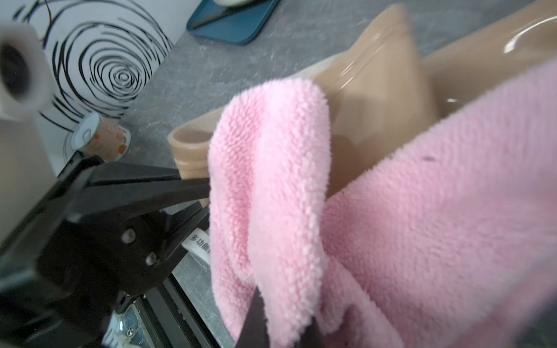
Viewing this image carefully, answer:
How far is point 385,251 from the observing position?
88 millimetres

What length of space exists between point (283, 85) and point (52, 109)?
0.616 meters

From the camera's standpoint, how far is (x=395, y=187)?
0.085 m

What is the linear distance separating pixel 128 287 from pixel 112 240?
3.5 cm

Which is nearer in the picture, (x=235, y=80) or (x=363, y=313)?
(x=363, y=313)

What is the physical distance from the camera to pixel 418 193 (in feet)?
0.266

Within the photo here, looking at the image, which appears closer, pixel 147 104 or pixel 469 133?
pixel 469 133

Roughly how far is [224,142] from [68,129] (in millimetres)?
614

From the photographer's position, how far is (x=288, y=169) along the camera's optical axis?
0.235 feet

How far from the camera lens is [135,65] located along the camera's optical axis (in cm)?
52.1

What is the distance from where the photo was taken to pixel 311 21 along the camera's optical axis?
0.344 metres

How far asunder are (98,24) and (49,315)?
583 mm

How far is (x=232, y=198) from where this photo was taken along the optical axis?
0.085m

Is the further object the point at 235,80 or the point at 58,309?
the point at 235,80

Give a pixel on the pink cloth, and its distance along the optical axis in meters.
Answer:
(440, 210), 0.080 meters

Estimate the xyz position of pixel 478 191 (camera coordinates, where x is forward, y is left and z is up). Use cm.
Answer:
(7.5, -7.2, -0.6)

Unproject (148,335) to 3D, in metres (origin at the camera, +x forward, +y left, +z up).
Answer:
(0.275, 0.169, -0.195)

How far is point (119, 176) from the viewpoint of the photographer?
119 mm
